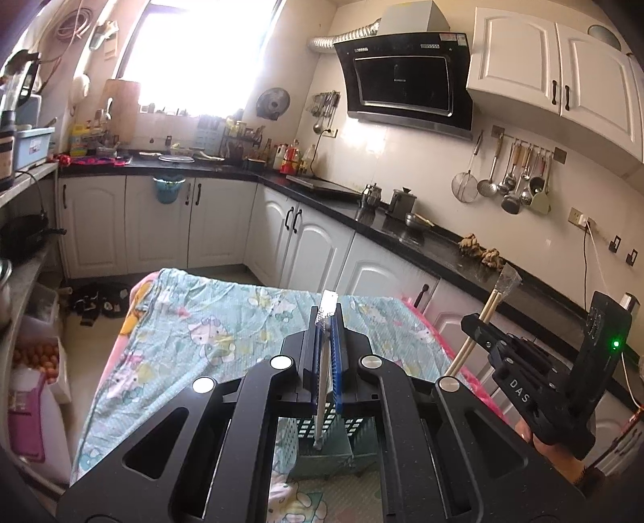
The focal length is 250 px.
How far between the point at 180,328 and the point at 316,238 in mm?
813

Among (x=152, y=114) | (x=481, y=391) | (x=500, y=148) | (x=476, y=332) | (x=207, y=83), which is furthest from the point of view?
(x=207, y=83)

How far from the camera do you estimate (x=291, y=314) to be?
0.58 metres

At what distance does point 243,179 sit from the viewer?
1.42 m

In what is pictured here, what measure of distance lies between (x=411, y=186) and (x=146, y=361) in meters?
1.45

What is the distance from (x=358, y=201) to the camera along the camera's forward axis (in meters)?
1.41

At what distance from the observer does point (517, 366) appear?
0.381 feet

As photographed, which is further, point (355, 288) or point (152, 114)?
point (152, 114)

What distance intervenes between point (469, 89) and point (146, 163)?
163.7cm

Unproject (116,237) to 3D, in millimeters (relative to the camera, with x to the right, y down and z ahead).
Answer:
(-1124, -102, 1010)

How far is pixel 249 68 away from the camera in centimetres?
153.4

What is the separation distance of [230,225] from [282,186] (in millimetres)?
472

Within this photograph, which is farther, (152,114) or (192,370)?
(152,114)

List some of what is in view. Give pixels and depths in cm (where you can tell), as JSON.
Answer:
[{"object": "green perforated basket", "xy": [362, 439], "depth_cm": 26.4}, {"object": "light-blue cartoon cloth", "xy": [201, 322], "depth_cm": 46.1}, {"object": "slim pale wrapped utensil", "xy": [327, 307]}]

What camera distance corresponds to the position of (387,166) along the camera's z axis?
1.46m

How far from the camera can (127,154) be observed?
111.2 centimetres

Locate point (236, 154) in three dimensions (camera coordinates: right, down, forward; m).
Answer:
(-0.653, -0.779, 1.705)

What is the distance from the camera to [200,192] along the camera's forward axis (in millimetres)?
1268
